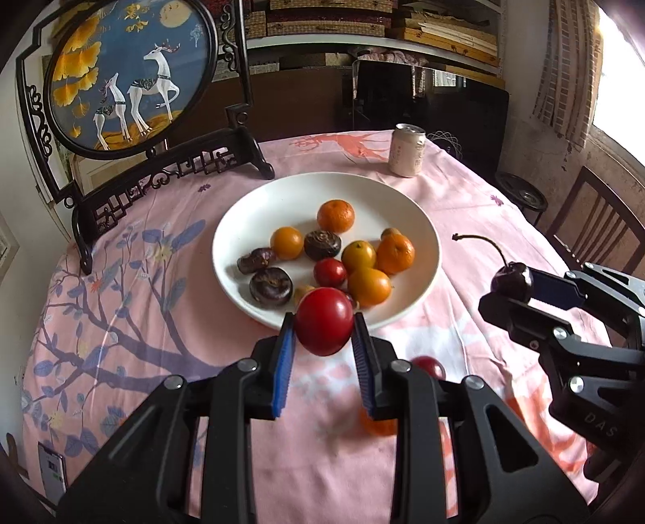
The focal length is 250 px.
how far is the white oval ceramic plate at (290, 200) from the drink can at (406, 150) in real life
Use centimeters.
roughly 22.3 cm
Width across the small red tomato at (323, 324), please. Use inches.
roughly 1.1 in
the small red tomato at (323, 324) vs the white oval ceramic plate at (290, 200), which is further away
the white oval ceramic plate
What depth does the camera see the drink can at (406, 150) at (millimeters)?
roughly 385 mm
